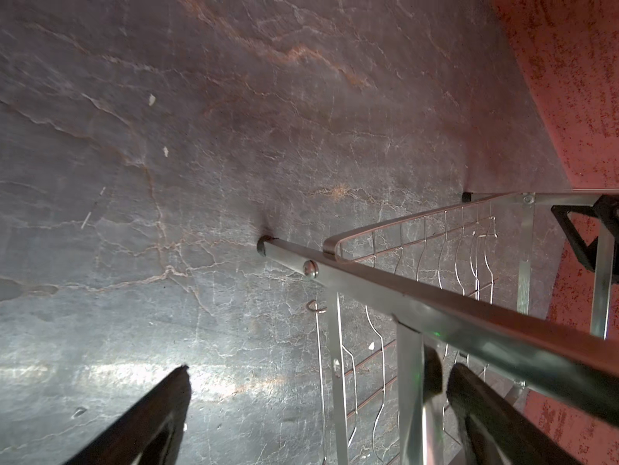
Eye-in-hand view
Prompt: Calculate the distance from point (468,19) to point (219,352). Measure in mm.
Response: 466

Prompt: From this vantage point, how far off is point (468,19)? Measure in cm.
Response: 33.5

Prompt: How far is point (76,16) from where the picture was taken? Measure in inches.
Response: 5.7

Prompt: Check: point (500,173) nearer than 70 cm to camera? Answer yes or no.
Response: yes

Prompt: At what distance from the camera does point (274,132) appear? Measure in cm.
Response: 20.9

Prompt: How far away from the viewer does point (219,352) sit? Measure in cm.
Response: 20.4

